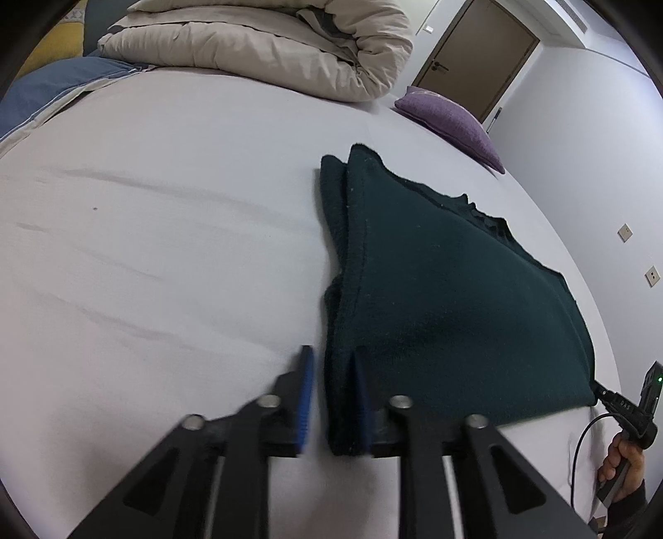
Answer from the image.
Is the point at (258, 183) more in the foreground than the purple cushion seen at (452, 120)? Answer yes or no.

yes

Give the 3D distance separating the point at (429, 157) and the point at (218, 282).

458mm

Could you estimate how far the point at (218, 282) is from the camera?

127mm

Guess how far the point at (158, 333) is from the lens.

99mm

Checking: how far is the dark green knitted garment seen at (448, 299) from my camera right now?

159mm

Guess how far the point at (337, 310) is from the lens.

132mm

